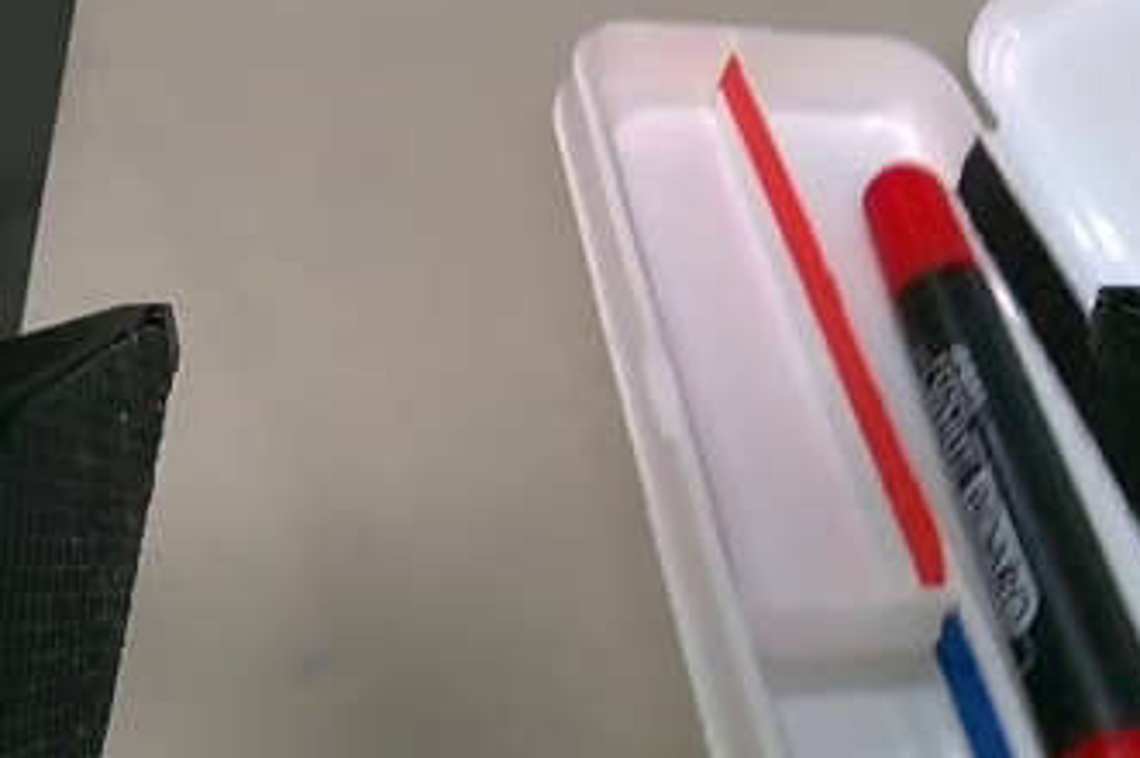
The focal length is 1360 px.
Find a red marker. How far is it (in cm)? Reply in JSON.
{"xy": [1096, 708], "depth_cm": 19.4}
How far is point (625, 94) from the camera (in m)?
0.294
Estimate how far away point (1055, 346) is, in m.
0.259
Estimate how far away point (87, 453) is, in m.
0.084
